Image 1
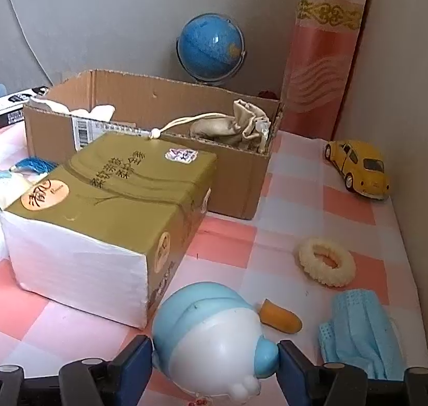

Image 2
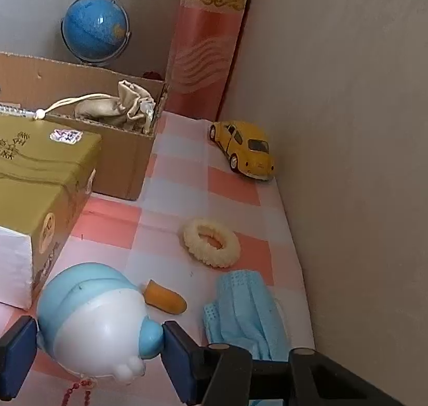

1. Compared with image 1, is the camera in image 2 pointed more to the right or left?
right
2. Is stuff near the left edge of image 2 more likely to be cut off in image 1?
no
